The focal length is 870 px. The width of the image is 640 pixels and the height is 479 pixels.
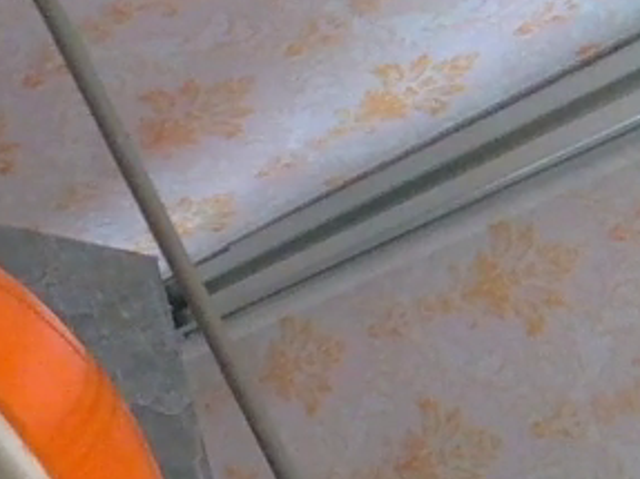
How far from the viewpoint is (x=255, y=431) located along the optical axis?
0.18 meters

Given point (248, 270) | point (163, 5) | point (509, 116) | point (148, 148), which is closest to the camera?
point (163, 5)

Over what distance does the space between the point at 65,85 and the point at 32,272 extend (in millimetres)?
106

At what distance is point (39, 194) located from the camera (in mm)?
360

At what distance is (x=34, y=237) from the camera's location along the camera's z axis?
1.258ft

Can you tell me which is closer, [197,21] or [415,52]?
[197,21]

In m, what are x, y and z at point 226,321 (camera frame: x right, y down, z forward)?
(-0.053, 0.047, 0.494)

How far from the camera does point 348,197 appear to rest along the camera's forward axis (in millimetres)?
445

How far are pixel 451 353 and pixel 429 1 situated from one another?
182 mm

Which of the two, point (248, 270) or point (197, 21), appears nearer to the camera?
point (197, 21)

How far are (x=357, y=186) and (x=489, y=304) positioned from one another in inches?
3.36

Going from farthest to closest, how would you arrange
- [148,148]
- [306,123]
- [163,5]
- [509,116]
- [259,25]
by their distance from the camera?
[509,116]
[306,123]
[148,148]
[259,25]
[163,5]

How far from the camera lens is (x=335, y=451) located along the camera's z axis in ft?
1.52

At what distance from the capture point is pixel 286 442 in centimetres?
47.6

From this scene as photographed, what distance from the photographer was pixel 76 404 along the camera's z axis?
7.9 centimetres

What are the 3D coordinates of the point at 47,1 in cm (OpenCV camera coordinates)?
(-5.2, -4.6, 16.7)

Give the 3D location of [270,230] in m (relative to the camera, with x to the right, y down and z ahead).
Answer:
(-0.026, -0.004, 0.462)

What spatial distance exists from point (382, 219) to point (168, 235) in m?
0.28

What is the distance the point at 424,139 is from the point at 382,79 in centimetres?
6.8

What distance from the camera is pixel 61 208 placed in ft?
1.24

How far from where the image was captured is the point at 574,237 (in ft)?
1.39

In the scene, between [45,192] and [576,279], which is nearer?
[45,192]

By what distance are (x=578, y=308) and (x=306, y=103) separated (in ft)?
0.52
